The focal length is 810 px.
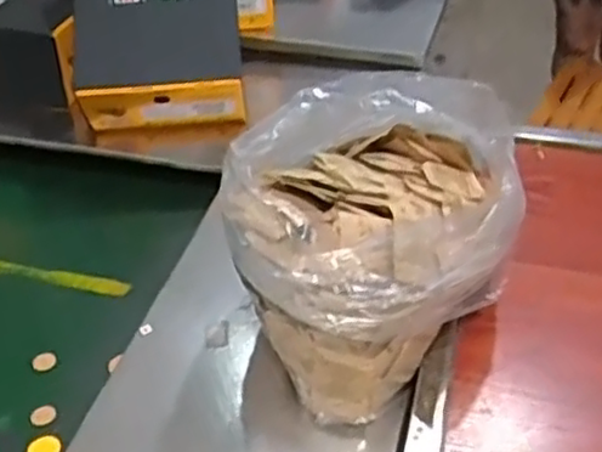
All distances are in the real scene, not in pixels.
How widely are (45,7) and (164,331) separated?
0.534 metres

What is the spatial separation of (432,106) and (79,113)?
0.499m

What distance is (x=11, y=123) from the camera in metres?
1.116

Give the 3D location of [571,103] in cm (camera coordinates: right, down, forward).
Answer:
(46.0, -20.8, 138.9)

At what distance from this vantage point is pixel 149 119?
103.3 cm

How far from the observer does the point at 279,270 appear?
647mm

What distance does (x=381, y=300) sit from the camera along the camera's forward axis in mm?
628

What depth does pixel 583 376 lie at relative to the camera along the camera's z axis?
0.719 m

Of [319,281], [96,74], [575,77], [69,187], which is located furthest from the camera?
[575,77]

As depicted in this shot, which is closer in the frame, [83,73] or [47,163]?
[83,73]

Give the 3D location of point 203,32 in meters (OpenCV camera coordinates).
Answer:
(-0.121, -0.239, 1.006)

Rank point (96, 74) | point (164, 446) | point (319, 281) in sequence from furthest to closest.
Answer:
point (96, 74)
point (164, 446)
point (319, 281)

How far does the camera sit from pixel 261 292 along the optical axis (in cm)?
67.6

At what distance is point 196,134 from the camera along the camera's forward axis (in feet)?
3.458

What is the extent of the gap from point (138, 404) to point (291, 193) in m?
0.229

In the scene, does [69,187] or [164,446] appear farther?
[69,187]

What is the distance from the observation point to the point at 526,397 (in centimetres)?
69.5

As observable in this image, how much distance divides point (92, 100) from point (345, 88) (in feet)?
1.355

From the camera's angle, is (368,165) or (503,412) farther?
(368,165)

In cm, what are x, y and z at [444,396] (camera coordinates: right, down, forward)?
(12.0, 14.3, 68.2)

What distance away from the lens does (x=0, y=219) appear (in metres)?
1.191

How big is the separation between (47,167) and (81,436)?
56.2 cm

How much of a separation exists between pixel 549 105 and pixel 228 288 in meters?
0.761
